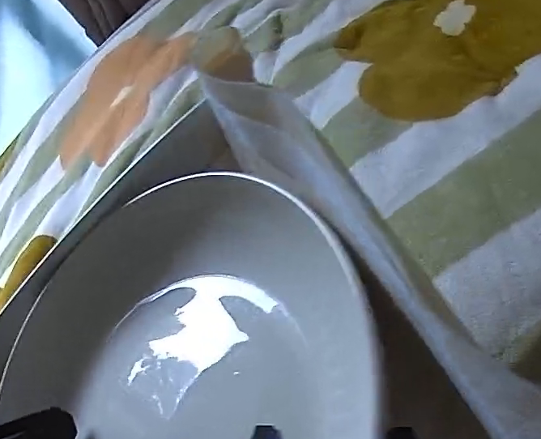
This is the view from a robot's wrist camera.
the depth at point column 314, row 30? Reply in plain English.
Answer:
Estimated at 0.611 m.
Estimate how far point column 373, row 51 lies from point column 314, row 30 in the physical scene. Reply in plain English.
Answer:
Straight line: 0.121 m.
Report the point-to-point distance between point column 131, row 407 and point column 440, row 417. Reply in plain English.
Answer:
My estimate is 0.123 m.
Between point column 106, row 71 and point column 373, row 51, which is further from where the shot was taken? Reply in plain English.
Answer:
Point column 106, row 71 lies farther out.
